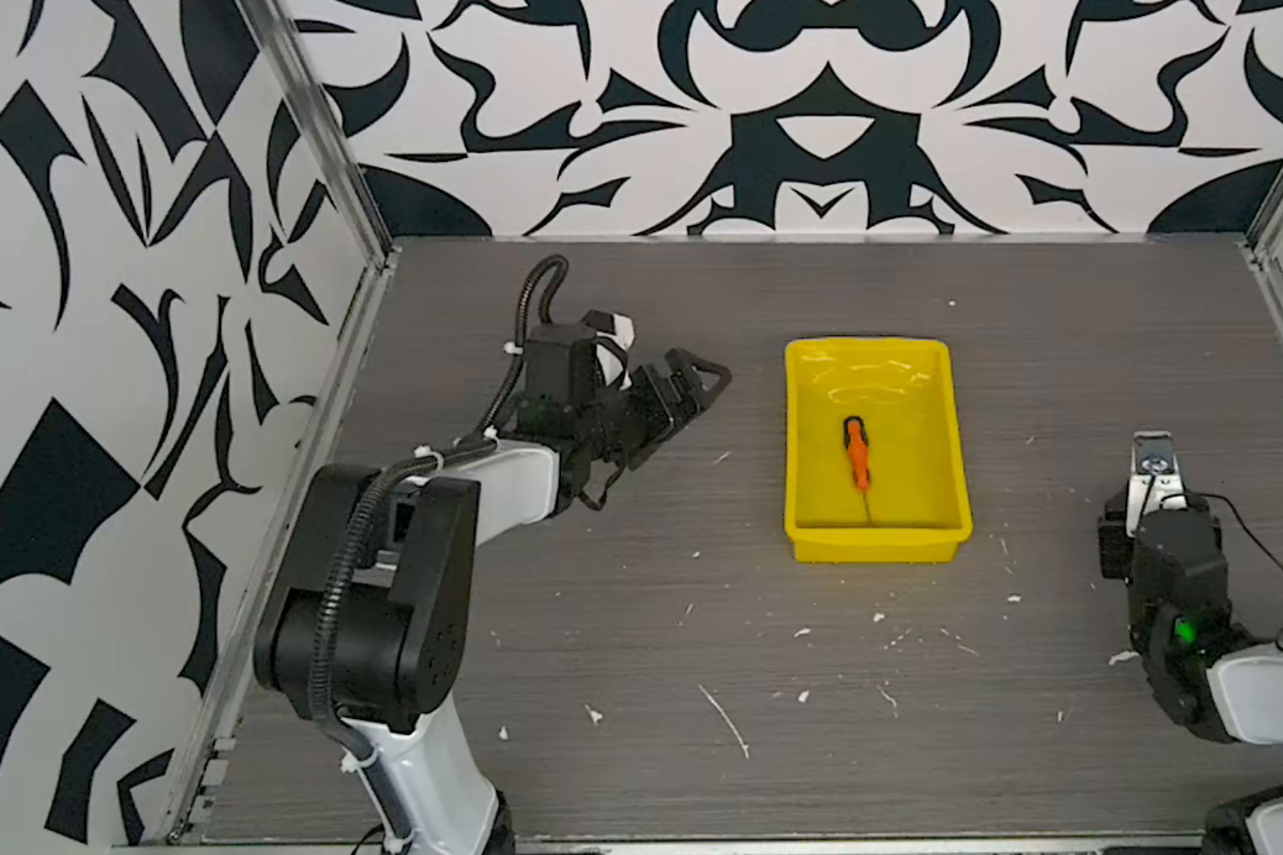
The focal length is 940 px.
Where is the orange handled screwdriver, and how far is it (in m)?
(854, 428), 1.024 m
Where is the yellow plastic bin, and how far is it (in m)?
(904, 391), 1.081 m
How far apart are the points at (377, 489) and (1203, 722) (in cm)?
58.9
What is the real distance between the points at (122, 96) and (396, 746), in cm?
62.7
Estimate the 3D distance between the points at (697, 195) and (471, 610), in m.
0.773
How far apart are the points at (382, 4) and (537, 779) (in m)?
0.809
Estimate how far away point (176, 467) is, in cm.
88.2
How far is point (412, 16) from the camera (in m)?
1.028
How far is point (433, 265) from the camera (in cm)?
123.7
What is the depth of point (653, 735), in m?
0.848
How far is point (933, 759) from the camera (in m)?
0.835
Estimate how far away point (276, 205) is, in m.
1.058
